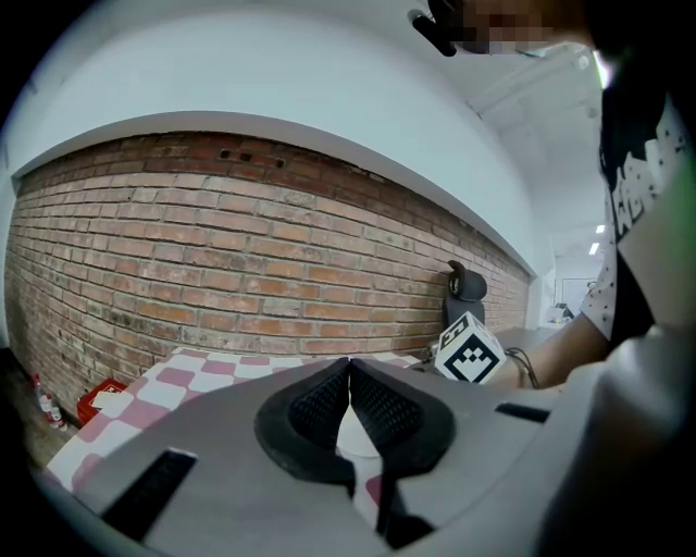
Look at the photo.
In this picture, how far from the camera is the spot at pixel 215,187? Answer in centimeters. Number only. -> 38.9
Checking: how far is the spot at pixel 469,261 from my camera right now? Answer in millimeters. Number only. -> 858
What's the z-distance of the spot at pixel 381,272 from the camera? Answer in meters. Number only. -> 0.605
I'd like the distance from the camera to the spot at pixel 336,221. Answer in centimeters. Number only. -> 53.9
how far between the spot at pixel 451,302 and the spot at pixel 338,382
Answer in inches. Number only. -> 23.4
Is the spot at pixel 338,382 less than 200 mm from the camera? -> Yes
